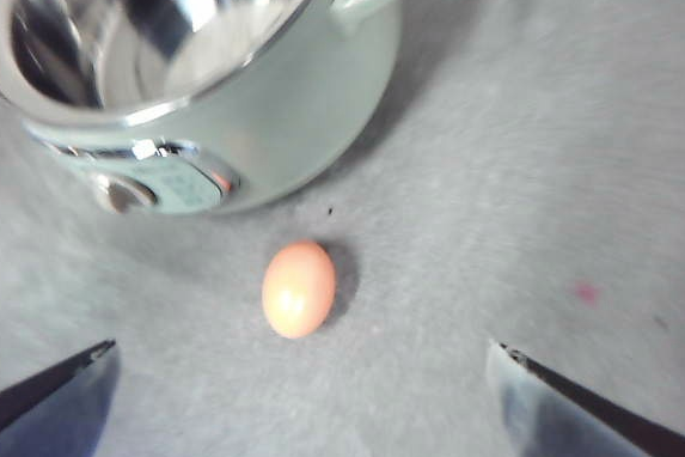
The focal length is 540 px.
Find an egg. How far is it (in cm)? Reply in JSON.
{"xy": [300, 276], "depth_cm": 31.1}
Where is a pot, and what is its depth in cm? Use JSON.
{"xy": [202, 87], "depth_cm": 24.5}
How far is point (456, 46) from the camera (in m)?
0.36
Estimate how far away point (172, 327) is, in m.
0.36
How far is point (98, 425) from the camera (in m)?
0.12
